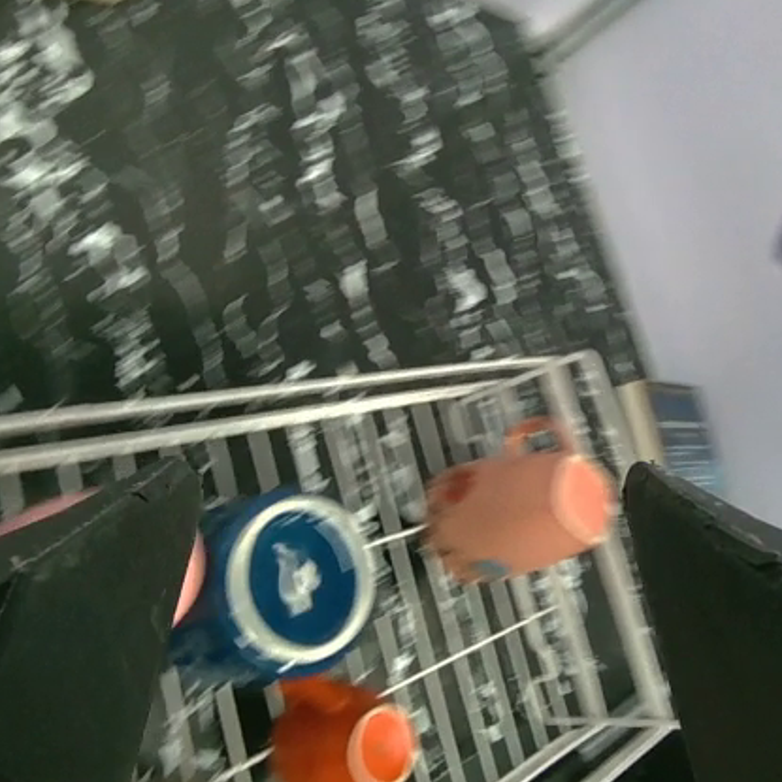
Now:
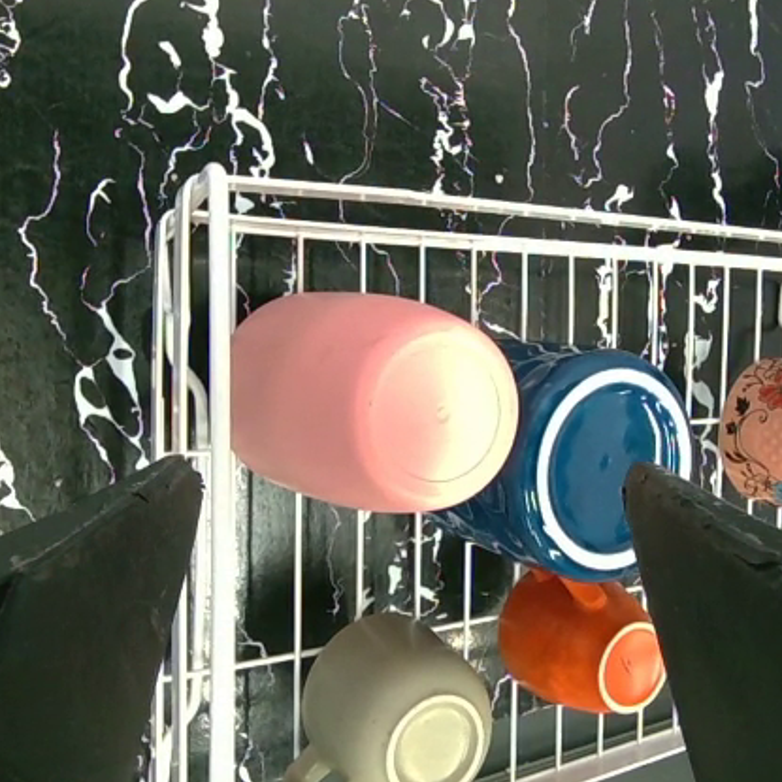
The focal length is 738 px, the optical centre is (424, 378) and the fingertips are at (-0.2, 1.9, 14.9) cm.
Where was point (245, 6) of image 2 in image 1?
out of view
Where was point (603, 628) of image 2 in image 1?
[352, 721]
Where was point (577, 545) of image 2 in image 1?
[296, 647]
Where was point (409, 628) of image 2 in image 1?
out of view
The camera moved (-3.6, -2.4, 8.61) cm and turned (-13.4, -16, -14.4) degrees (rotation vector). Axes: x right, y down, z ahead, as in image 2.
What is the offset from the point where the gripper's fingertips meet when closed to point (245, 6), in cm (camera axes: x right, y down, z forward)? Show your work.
In image 1: out of view, so can't triangulate
Depth by eye ≈ 31.8 cm
Right of the camera ≈ -7.8 cm
Down from the camera ≈ -16.2 cm
From the fingertips = (right, down, depth) - fingertips = (-7.8, -16.2, 31.8) - (-0.2, 1.9, 14.9) = (-7.6, -18.1, 16.9) cm
Between the fingers? no
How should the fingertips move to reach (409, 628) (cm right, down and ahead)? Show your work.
In image 1: out of view, so can't triangulate
Depth by eye ≈ 29.7 cm
Right of the camera = (x - centre x) × depth / focal length = (409 - 424) × 29.7 / 738 = -0.6 cm
Down from the camera = (y - centre y) × depth / focal length = (628 - 378) × 29.7 / 738 = 10.1 cm
From the fingertips = (right, down, depth) - fingertips = (-0.6, 10.1, 29.7) - (-0.2, 1.9, 14.9) = (-0.4, 8.2, 14.8) cm
Between the fingers? no
